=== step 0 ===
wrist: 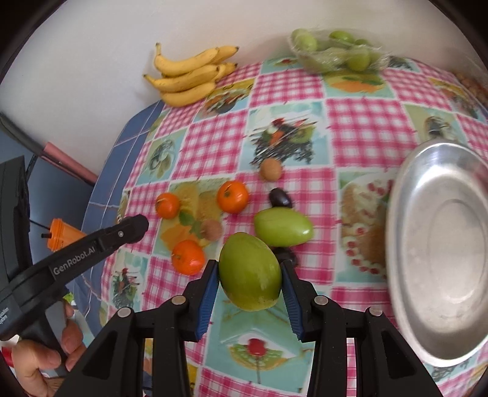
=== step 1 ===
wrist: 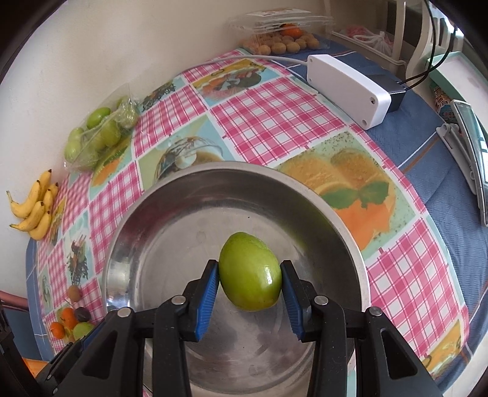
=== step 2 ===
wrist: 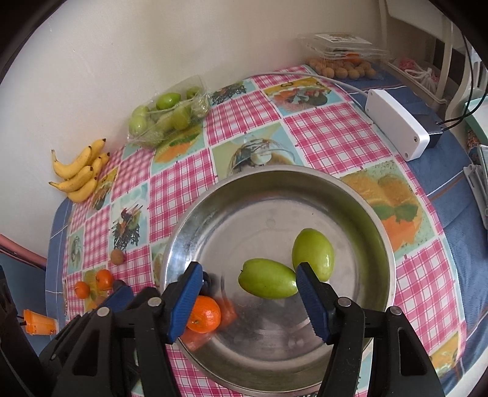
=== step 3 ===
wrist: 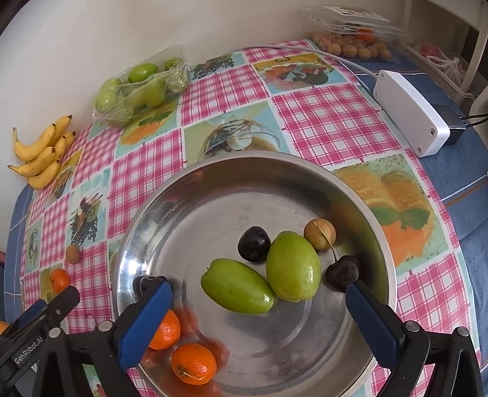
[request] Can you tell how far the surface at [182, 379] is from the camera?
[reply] Approx. 4.5 in.
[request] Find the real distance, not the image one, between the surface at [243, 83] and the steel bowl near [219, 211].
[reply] Approx. 8.1 in.
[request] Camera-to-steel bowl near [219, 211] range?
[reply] Approx. 7.9 in.
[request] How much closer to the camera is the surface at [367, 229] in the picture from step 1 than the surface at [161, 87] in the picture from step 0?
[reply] 8.0 in.
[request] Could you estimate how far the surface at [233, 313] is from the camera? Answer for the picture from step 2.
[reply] Approx. 7.2 in.
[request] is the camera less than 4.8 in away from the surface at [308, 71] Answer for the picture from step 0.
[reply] No.
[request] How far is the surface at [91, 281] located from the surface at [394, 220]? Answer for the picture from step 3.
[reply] Approx. 14.0 in.
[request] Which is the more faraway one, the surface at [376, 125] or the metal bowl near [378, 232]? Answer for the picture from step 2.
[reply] The surface at [376, 125].
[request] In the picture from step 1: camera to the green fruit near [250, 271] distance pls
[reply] Approx. 4.0 in.
